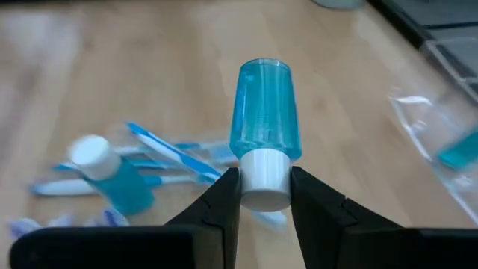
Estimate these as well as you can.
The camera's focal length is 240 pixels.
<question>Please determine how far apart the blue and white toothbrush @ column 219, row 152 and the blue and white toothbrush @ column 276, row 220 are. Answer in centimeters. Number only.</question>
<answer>8.8</answer>
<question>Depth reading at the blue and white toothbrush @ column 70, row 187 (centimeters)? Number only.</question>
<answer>22.2</answer>
